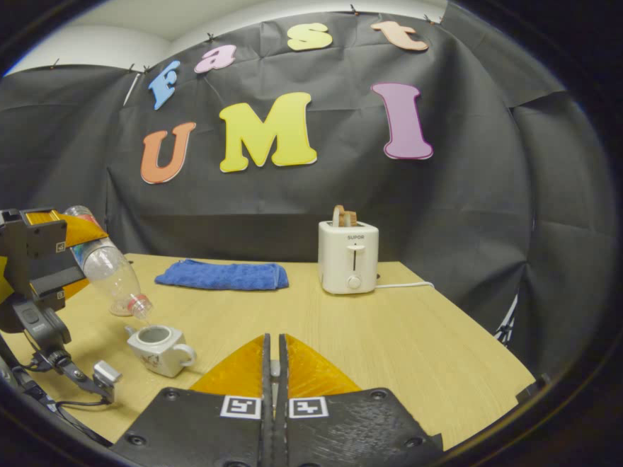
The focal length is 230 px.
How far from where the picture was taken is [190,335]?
30.0 centimetres

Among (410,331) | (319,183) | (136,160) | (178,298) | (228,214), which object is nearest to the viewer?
(410,331)

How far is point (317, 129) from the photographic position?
70.3cm

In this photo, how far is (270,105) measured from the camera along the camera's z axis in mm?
735

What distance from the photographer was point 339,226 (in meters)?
0.591

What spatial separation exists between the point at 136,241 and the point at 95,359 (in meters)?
1.004

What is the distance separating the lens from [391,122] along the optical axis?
62.2 centimetres

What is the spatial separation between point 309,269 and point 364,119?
1.870 ft

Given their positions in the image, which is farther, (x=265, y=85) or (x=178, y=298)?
(x=265, y=85)

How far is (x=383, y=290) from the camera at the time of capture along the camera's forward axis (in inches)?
20.84

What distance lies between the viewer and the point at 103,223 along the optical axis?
952 millimetres

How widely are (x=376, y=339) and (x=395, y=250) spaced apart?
0.487 m

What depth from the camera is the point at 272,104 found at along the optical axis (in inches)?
28.80

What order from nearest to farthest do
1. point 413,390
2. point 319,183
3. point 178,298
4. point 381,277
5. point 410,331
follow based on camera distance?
point 413,390 → point 410,331 → point 178,298 → point 381,277 → point 319,183

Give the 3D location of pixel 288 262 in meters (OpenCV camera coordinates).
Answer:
(-0.077, 0.113, 0.793)

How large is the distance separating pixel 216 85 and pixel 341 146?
68.2cm

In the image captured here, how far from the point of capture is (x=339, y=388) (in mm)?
78

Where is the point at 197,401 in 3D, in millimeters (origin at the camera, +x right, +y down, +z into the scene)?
(-38, 69, 55)

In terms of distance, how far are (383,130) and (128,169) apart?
1.213 m

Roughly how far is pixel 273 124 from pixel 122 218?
3.207ft

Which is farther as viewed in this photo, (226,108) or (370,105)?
(226,108)

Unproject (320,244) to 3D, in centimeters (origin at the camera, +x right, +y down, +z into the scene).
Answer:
(2.5, 3.2, 63.6)

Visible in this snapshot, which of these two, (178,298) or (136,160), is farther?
(136,160)
